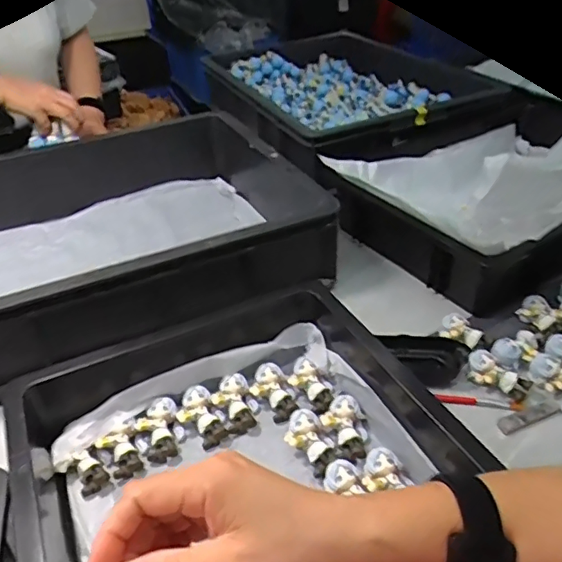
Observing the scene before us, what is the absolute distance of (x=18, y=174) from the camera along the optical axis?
740 mm

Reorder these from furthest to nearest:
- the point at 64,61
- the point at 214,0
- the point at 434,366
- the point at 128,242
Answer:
1. the point at 214,0
2. the point at 64,61
3. the point at 128,242
4. the point at 434,366

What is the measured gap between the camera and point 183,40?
1684 mm

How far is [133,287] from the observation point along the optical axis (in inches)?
21.16

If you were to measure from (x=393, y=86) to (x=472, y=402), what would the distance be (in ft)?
2.071

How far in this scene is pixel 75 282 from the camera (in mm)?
506

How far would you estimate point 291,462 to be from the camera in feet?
1.545

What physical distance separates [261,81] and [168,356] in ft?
2.207

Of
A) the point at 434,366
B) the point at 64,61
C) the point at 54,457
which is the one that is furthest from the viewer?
the point at 64,61

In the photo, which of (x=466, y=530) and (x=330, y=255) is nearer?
(x=466, y=530)

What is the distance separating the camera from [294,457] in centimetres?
47.2

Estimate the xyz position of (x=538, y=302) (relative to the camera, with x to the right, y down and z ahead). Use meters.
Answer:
(0.260, 0.021, 0.535)

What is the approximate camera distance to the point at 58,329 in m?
0.533

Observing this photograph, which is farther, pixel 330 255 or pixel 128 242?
pixel 128 242

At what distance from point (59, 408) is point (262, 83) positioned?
754mm

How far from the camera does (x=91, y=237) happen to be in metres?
0.747

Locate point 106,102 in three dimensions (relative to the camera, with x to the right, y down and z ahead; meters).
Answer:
(-0.578, -0.594, 1.756)

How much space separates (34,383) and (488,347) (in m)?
0.424

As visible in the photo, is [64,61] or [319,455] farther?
[64,61]

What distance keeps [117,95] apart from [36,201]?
1113 mm

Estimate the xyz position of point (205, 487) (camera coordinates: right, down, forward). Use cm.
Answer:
(-3.6, 9.7, 24.9)

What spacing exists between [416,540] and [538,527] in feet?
0.211

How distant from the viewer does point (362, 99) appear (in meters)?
0.926
